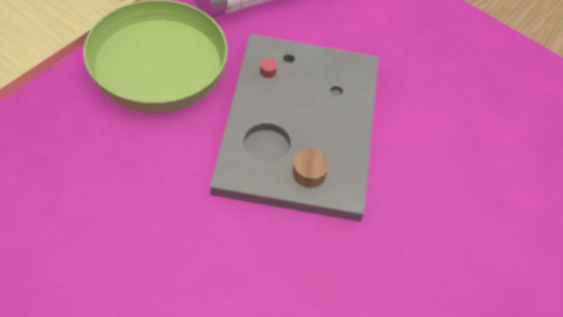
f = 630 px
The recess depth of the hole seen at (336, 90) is 0.2 inches.
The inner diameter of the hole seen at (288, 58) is 0.4 inches.
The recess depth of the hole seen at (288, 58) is 0.4 inches.
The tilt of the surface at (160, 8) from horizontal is 79 degrees.
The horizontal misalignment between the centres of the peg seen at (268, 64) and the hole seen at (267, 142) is 2.8 inches.
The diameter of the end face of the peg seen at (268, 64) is 0.5 inches.
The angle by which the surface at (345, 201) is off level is 0 degrees.
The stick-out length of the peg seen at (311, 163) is 0.5 inches.
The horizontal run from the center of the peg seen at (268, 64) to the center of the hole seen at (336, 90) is 2.3 inches.
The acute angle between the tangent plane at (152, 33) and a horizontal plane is 0 degrees.
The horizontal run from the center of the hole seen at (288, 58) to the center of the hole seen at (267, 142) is 3.5 inches.
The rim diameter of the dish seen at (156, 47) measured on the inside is 4.3 inches.
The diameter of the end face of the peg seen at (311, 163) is 1.0 inches.
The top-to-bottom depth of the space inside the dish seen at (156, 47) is 0.7 inches.
